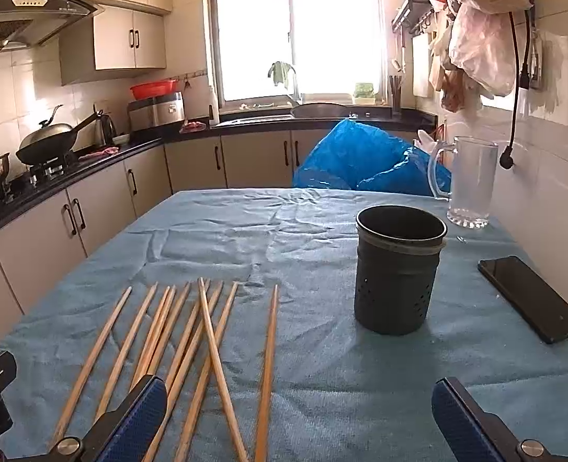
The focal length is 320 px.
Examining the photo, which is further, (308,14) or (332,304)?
(308,14)

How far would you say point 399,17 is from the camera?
141.9cm

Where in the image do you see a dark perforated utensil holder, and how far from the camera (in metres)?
(398, 270), 0.248 metres

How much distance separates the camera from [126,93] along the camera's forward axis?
202.3 cm

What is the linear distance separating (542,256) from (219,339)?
0.62 metres

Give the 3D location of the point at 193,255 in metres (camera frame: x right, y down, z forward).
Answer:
(-0.130, 0.032, 0.449)

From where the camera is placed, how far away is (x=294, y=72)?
181.6 cm

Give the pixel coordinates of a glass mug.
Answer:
(470, 182)

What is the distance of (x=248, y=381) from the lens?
238mm

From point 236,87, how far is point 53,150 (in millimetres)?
1381

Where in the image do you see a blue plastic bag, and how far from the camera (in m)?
(368,159), 0.898 m

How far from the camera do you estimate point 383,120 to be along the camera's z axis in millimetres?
1491

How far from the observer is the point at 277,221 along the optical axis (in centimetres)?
54.0

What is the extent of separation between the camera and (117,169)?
1.34m

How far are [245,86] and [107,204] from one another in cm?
134.1

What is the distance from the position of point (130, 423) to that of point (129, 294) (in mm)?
328

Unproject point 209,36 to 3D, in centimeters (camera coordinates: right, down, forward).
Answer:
(-53.2, -140.8, 194.6)

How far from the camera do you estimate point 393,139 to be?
2.872 feet

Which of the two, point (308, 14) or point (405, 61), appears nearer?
point (405, 61)

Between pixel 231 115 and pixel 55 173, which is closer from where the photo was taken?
pixel 55 173

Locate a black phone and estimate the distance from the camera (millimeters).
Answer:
(531, 297), 291 millimeters
